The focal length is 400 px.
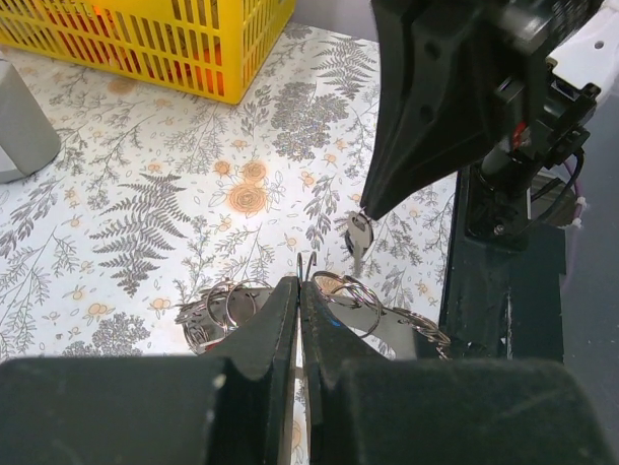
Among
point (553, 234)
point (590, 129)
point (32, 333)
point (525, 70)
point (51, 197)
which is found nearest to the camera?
point (525, 70)

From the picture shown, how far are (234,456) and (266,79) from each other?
1.962 feet

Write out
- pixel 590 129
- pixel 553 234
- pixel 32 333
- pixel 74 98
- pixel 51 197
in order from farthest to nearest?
pixel 590 129
pixel 74 98
pixel 553 234
pixel 51 197
pixel 32 333

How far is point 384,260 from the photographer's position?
0.432 meters

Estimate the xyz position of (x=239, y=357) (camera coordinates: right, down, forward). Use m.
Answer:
(-0.013, 0.024, 0.076)

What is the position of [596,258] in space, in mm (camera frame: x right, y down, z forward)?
(330, 30, 458)

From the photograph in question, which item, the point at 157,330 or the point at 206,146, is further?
the point at 206,146

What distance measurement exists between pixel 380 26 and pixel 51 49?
1.835ft

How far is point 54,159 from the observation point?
469 millimetres

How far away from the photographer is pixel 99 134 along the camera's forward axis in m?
0.497

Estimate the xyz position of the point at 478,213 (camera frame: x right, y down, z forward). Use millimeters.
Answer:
(199, -22, 471)

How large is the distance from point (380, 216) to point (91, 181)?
367 mm

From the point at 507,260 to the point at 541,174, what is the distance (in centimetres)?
15.5

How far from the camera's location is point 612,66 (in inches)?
14.11

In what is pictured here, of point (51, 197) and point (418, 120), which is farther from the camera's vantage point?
point (51, 197)

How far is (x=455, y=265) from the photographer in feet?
1.430

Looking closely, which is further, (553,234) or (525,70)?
(553,234)

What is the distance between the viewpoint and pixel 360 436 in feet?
0.097

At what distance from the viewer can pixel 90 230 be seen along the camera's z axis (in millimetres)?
421

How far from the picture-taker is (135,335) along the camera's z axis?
0.365 meters

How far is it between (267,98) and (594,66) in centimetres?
37.3

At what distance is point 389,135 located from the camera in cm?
21.1

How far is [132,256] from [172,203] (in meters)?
0.076
